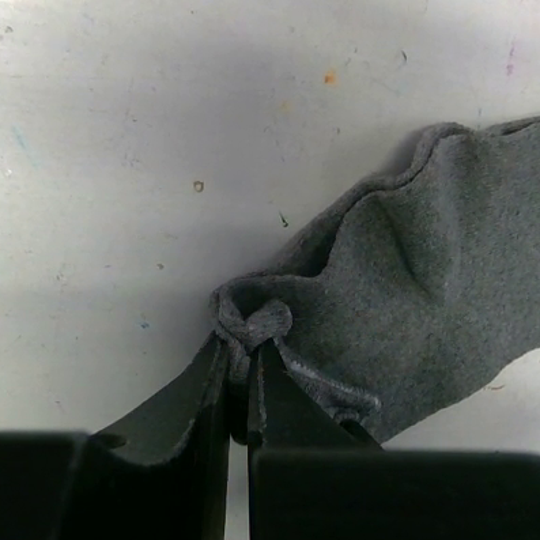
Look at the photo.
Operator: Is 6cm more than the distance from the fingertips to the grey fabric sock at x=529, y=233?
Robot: no
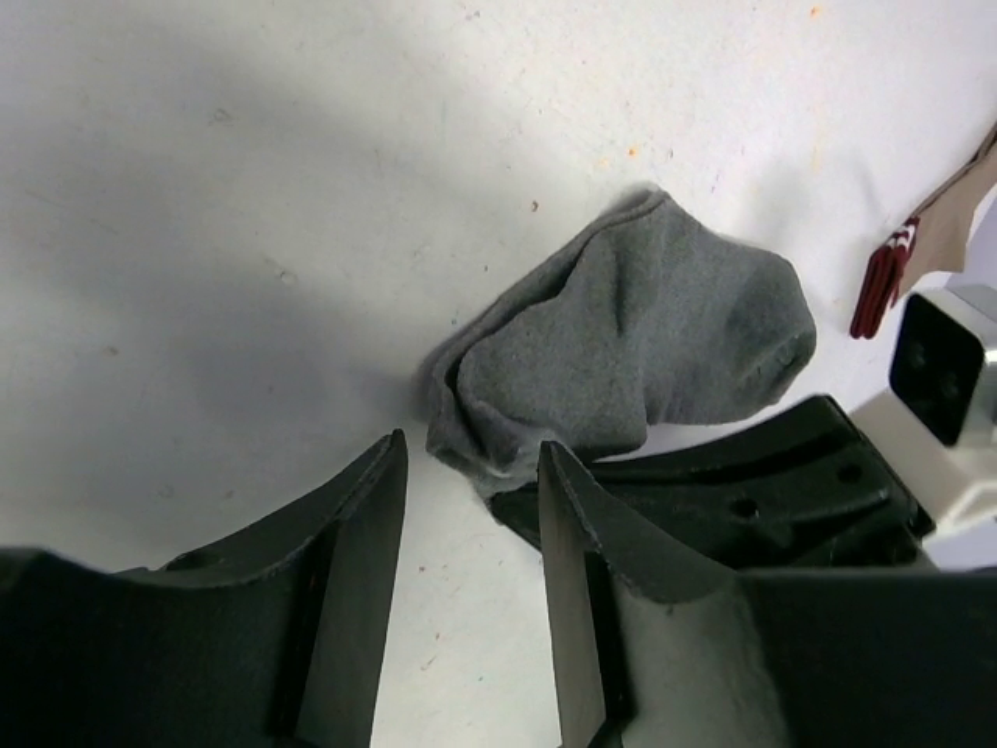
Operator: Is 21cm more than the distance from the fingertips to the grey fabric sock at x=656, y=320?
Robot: yes
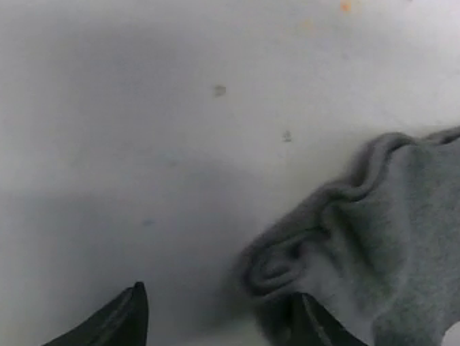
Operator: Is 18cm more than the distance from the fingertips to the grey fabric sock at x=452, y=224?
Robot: yes
